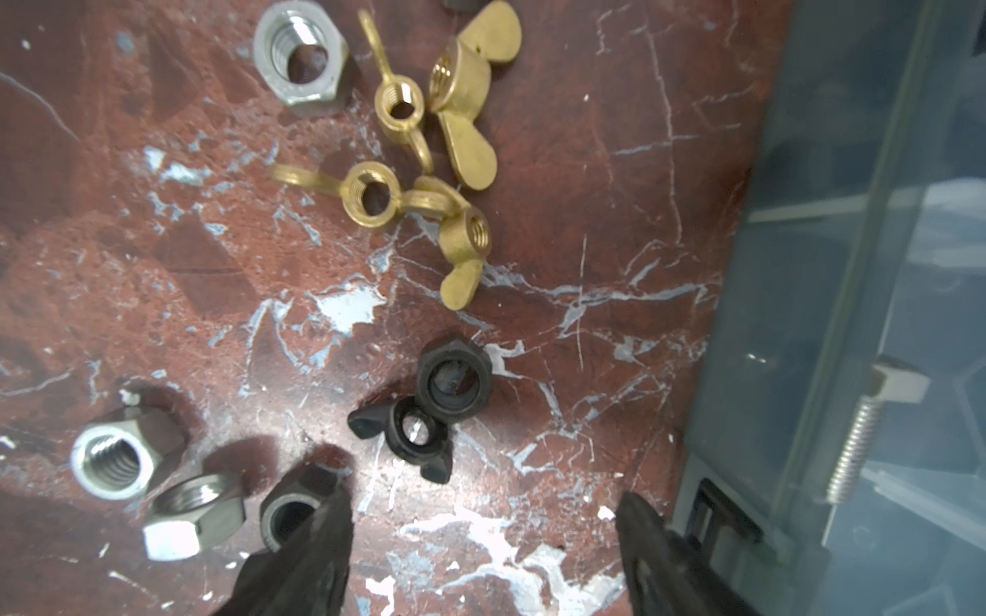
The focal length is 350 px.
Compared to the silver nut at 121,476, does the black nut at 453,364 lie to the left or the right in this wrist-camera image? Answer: right
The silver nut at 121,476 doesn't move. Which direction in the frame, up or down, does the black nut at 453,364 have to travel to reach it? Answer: down
